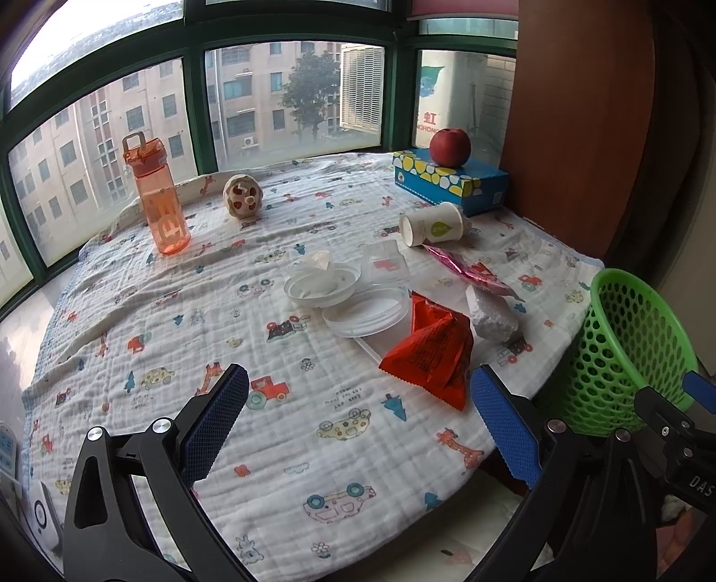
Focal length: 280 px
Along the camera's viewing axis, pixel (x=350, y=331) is 29.4 cm out.
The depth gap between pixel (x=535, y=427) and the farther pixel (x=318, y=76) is 55.4 cm.
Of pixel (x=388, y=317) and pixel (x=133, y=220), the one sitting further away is pixel (x=133, y=220).
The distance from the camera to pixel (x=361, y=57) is 63.6 cm.
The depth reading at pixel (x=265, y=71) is 52.9 cm.
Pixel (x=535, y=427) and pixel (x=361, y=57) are 95.9 cm apart.
